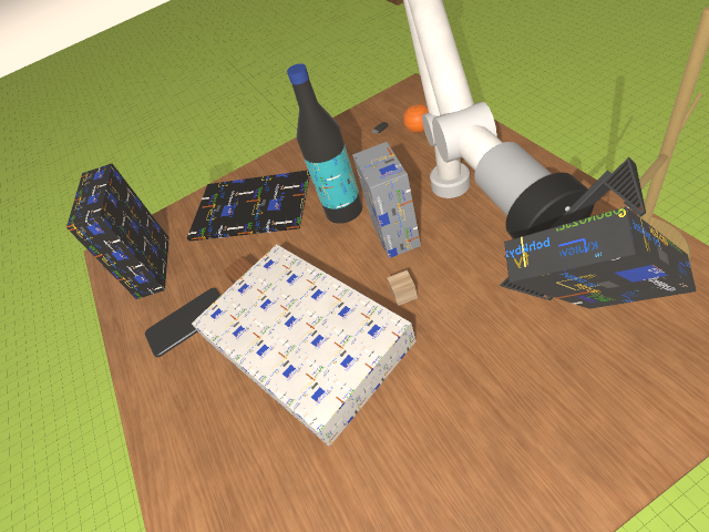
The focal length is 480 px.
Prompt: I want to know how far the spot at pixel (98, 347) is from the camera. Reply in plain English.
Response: The spot at pixel (98, 347) sits about 1938 mm away.

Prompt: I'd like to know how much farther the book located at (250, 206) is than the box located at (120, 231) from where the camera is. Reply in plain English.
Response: That's about 188 mm.

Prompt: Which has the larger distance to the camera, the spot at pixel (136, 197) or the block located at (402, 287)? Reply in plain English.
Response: The spot at pixel (136, 197) is the farther one.

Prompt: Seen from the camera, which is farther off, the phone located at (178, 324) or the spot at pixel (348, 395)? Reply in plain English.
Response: That's the phone located at (178, 324).

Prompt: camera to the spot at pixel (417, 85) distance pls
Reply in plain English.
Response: 1185 mm or so.

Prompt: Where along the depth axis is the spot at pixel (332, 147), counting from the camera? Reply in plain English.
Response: Depth: 813 mm.

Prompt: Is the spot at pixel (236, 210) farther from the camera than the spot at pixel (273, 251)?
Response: yes

